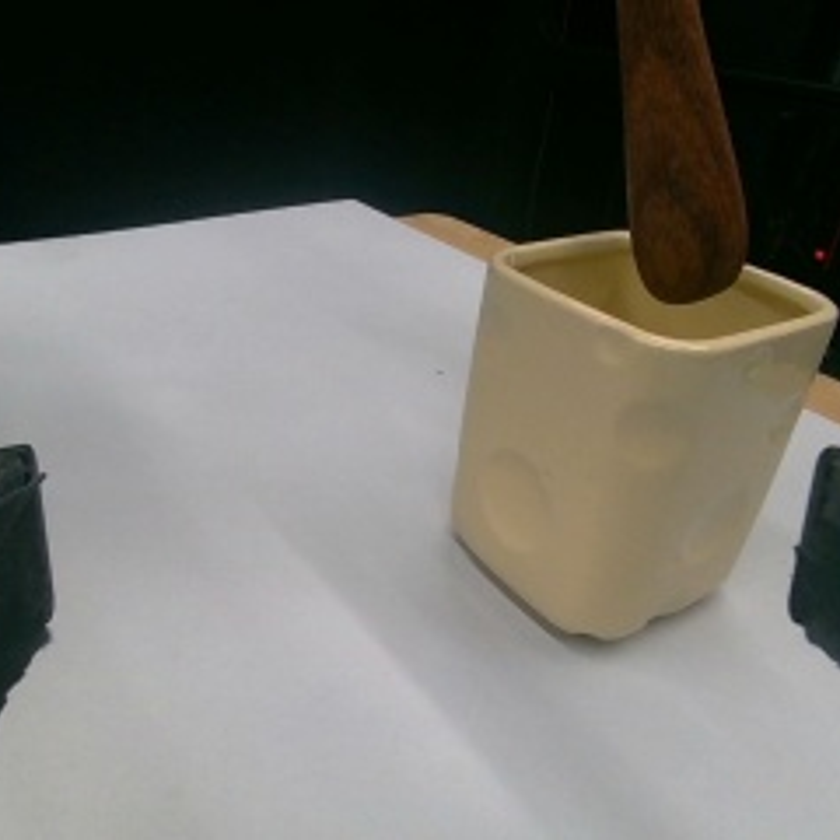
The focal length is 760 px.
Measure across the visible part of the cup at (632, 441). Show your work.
Physical size ≈ 9.6 cm
Edges: (468, 397), (772, 479)
Size in pixels = sqrt((772 - 468)^2 + (479 - 397)^2) = 315 px
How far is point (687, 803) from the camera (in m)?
0.198
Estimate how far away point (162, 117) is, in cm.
78.3
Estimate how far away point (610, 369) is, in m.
0.196
